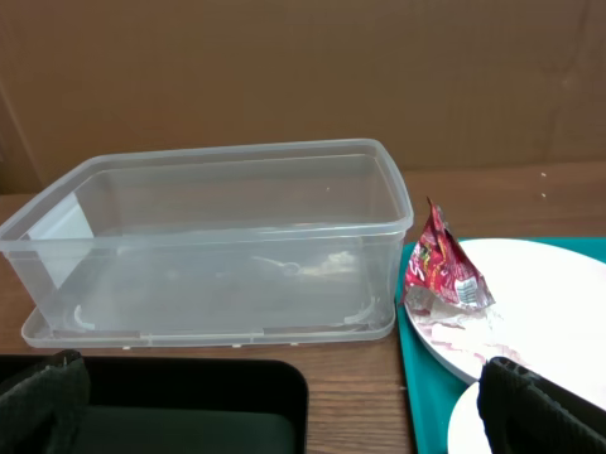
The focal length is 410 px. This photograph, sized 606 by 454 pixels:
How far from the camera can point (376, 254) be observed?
0.930 feet

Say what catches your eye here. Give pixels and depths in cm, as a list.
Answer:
- brown cardboard wall (258, 63): 54.0 cm

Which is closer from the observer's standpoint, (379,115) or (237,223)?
(237,223)

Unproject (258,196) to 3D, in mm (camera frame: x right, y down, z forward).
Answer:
(-50, -35, 456)

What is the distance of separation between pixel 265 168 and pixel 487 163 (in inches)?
13.91

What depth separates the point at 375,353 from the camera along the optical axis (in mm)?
313

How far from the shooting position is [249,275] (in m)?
0.299

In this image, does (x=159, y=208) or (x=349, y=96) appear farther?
(x=349, y=96)

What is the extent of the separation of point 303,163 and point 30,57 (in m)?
0.421

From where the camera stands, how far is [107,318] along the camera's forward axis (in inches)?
12.95

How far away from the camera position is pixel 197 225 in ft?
1.568

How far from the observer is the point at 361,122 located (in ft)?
1.897

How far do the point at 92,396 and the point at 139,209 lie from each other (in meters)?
0.239

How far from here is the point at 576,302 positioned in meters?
0.340

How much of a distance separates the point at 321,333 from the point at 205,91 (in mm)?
388

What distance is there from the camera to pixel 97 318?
0.330 metres

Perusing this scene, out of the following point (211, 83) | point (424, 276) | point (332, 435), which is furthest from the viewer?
point (211, 83)

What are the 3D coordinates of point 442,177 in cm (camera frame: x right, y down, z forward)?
(19.5, -7.0, 58.3)
